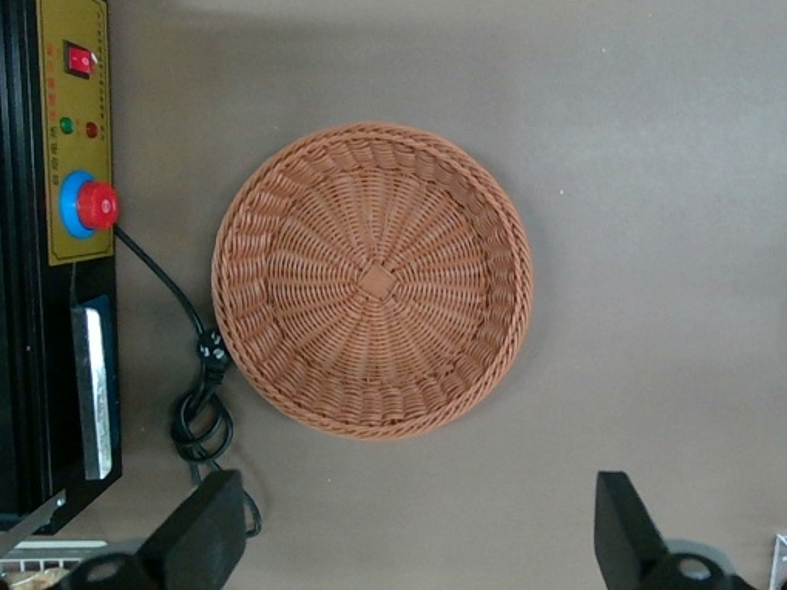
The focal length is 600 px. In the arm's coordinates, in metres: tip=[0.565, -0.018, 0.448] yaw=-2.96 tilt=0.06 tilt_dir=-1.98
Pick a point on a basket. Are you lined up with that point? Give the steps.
Basket: at (372, 281)
Going straight down, the gripper lands at: (440, 290)
Offset right in the picture ≈ -0.066 m
Offset up in the picture ≈ 0.009 m
Picture right, in the arm's axes = (cos(yaw), sin(yaw)) = (cos(-2.96), sin(-2.96)) = (-0.984, -0.181)
Picture up, in the arm's axes = (-sin(yaw), cos(yaw)) = (0.181, -0.984)
Move = offset right · picture right + offset up · picture up = -0.066 · (-0.984, -0.181) + 0.009 · (0.181, -0.984) = (0.067, 0.003) m
Goal = tip + move = (0.565, -0.018) + (0.067, 0.003) = (0.632, -0.015) m
Distance to move = √(0.067² + 0.003²) = 0.067 m
Lined up (within 0.02 m)? 0.067 ≥ 0.02, so no
